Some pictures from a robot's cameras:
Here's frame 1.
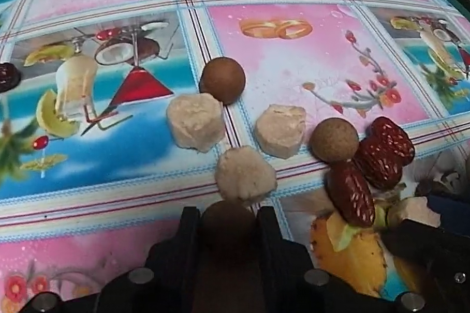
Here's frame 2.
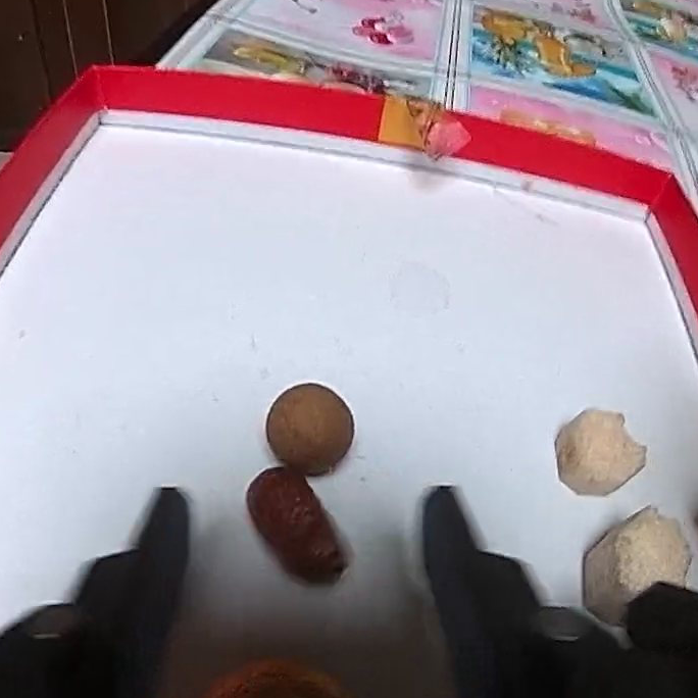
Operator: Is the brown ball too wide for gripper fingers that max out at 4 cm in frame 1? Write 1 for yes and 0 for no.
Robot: 0
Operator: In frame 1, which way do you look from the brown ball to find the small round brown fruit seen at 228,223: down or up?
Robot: down
